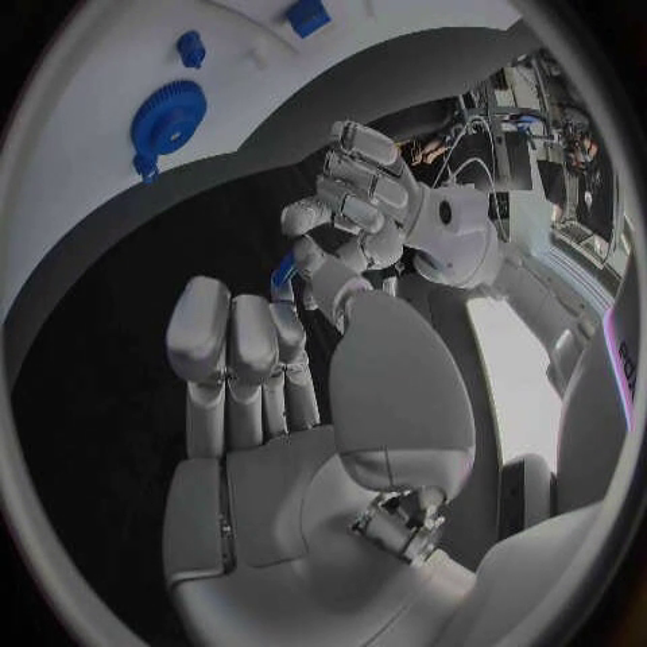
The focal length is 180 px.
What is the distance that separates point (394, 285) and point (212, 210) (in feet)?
8.69

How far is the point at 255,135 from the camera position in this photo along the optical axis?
0.21 meters

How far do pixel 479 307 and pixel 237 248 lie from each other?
239.3 centimetres

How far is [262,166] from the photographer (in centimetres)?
36.6

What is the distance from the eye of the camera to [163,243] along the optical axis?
0.42 m

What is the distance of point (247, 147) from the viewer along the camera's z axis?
0.23 meters

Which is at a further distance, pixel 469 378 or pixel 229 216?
pixel 469 378

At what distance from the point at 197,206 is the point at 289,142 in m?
0.43

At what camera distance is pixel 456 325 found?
184.9 cm

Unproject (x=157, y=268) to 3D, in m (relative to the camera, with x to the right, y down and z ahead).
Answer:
(-0.488, -0.130, 0.413)

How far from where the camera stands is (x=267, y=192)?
816 millimetres

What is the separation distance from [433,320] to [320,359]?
1.69 metres

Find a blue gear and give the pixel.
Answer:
(169, 120)

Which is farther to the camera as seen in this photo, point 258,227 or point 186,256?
point 258,227

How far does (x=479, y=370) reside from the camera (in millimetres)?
1491

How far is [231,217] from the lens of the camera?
64.5 centimetres

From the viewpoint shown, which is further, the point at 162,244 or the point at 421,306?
the point at 421,306

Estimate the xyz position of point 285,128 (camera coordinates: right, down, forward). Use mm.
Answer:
(-56, -263, 238)
